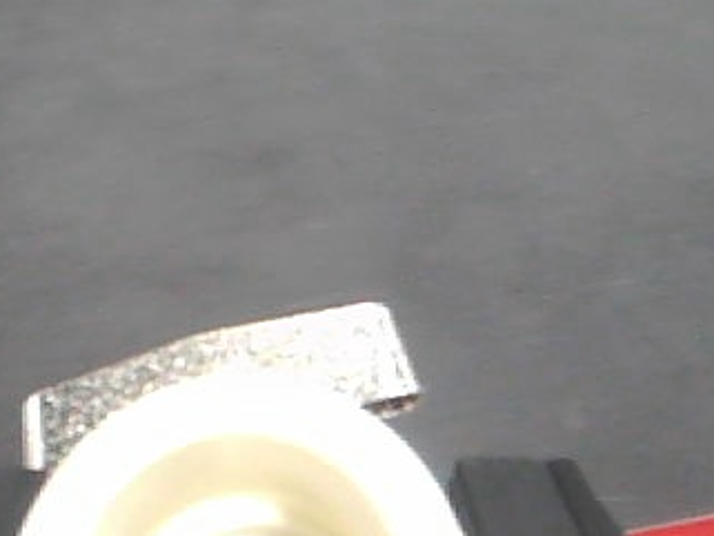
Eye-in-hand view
**Find the real distance, not the image one, between the spot at (641, 490) and the conveyor @ (216, 27).**
12.1 inches or so.

**Identify whichever of the spot at (703, 425) and the conveyor @ (216, 27) lies farther from the camera.**
That's the conveyor @ (216, 27).

**Along the viewing direction, how far away is the spot at (474, 23)?**
It's roughly 22.3 inches from the lens.

**In the actual world, the spot at (92, 296) is how far from the spot at (474, 23)?**
Around 9.7 inches, point to point.

